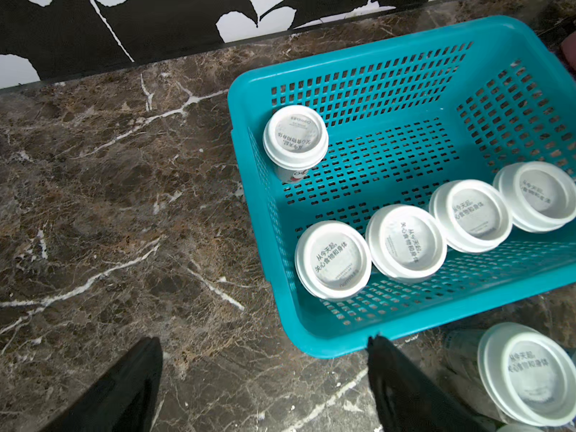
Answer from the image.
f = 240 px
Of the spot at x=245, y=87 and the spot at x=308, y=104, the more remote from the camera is the spot at x=308, y=104.
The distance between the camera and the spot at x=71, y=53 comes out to 344 millimetres.
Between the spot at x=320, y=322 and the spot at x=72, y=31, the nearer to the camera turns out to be the spot at x=320, y=322.
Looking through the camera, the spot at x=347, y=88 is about 301 millimetres away.
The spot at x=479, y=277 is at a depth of 236 millimetres.
